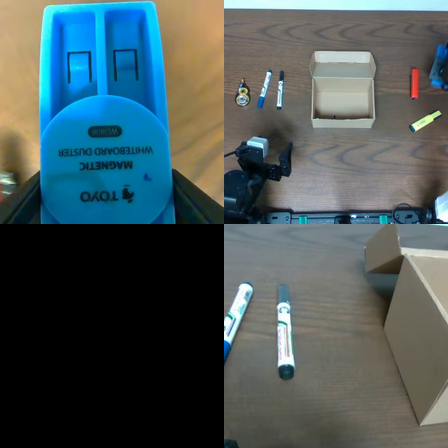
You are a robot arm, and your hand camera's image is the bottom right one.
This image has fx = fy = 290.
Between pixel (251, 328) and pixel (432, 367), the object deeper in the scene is pixel (251, 328).
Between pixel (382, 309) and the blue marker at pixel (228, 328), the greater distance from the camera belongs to pixel (382, 309).
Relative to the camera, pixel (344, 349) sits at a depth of 315mm.
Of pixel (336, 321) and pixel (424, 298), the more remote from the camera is pixel (336, 321).
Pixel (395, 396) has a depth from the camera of 275mm.
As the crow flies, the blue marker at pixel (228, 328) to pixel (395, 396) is 179mm.
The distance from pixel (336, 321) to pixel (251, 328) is 96mm.
